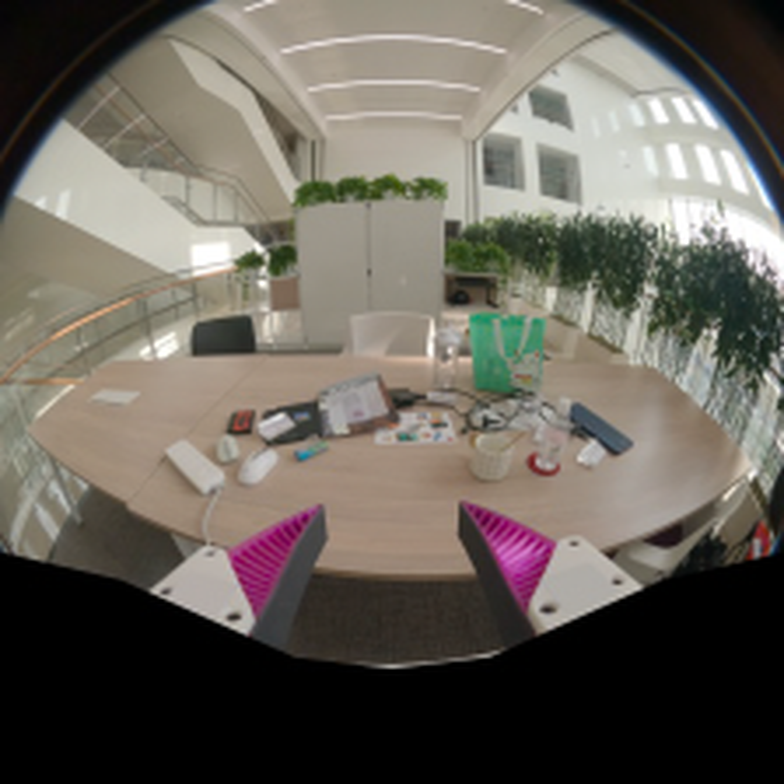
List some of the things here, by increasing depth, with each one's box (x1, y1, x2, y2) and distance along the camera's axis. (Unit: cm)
white power strip: [164, 441, 224, 494], 57.3 cm
beige woven cup: [469, 434, 514, 480], 59.3 cm
white computer mouse: [238, 448, 276, 486], 61.5 cm
white computer mouse: [217, 434, 238, 462], 65.6 cm
sticker sheet: [374, 413, 455, 444], 81.3 cm
clear plastic bottle: [434, 329, 462, 392], 91.0 cm
green gift bag: [469, 312, 546, 392], 91.9 cm
white chair: [343, 312, 434, 357], 139.3 cm
black chair: [189, 315, 256, 357], 159.5 cm

